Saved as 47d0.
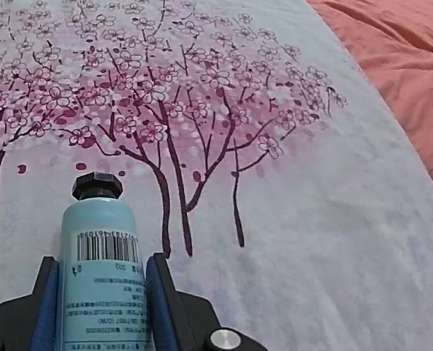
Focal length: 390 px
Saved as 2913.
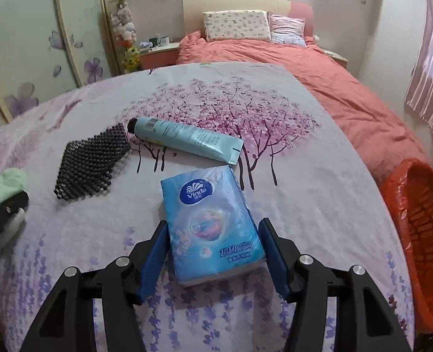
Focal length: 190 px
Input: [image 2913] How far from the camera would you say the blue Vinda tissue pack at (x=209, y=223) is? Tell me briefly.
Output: Estimated at 99 mm.
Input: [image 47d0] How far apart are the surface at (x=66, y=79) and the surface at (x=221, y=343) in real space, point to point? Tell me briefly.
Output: Close to 151 mm.
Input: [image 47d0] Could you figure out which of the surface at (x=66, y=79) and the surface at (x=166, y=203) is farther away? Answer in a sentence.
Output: The surface at (x=66, y=79) is further away.
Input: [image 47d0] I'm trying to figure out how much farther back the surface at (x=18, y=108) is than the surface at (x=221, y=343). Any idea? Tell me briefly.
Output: Roughly 83 mm.
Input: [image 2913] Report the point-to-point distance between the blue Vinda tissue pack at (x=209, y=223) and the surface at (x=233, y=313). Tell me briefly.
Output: Just about 56 mm.
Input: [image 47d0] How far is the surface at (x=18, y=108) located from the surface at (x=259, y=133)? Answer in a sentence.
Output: My estimate is 112 mm.
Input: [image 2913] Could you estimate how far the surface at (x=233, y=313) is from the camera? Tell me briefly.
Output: 86 mm.
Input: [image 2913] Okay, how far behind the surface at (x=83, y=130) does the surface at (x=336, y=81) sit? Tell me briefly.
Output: Roughly 755 mm farther from the camera.
